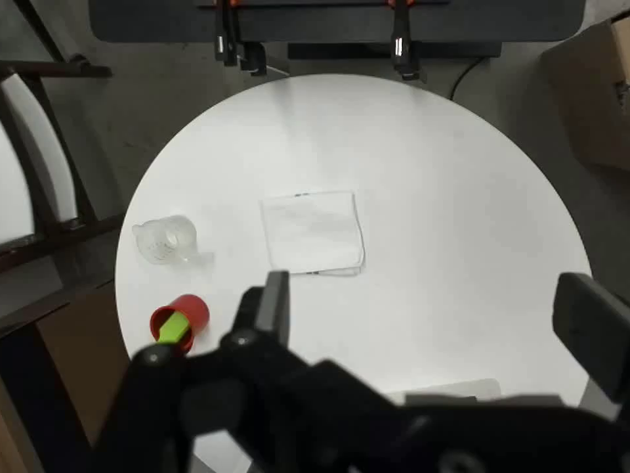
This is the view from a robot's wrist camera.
Roughly how far is the table @ (465, 230) from pixel (621, 137) in the actual scene? -> 51.3 centimeters
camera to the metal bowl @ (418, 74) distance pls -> can't see any metal bowl
Which one is farther, camera-wise: pixel (71, 405) or pixel (321, 144)? -> pixel (71, 405)
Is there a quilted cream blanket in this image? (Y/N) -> N
